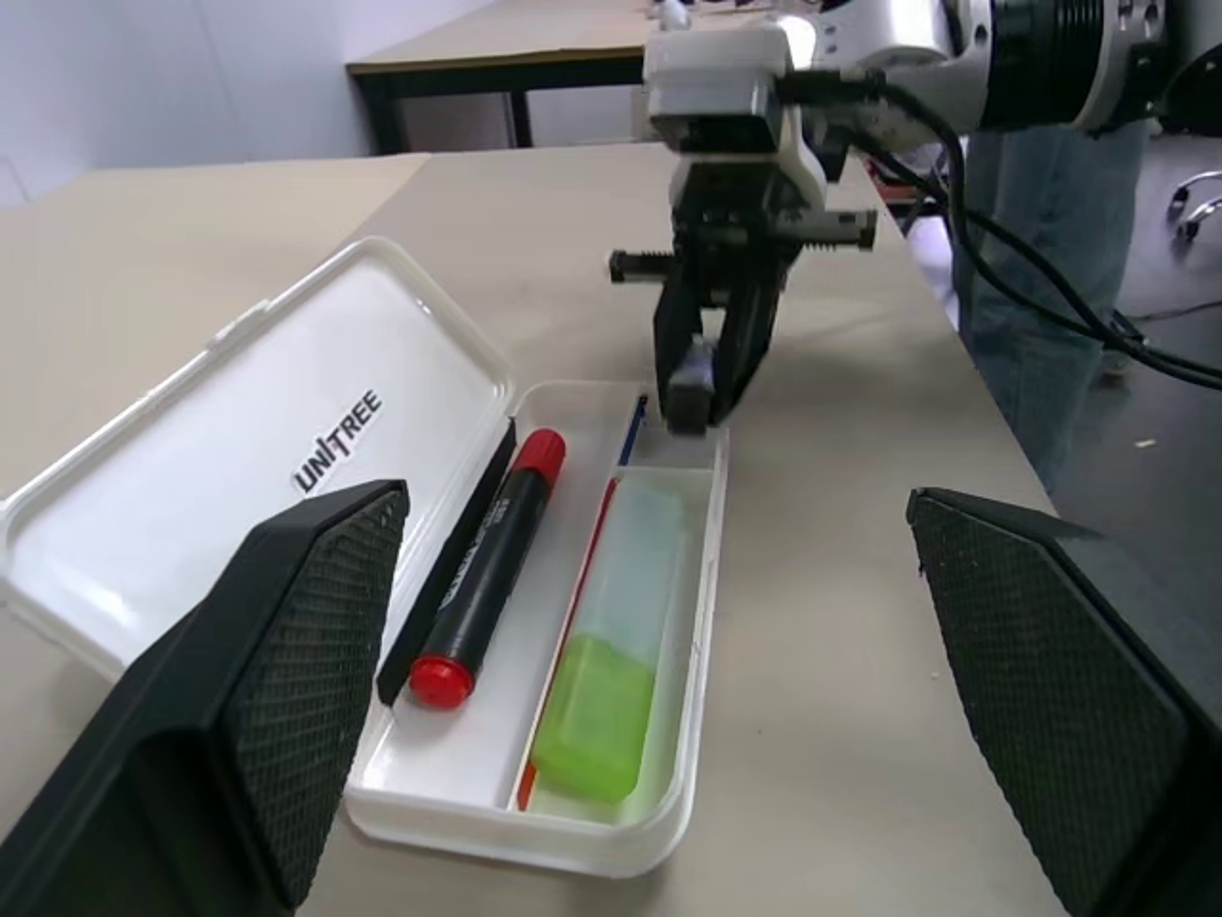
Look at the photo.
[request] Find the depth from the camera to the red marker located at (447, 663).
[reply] 20.8 centimetres
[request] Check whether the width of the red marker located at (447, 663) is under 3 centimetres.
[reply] yes
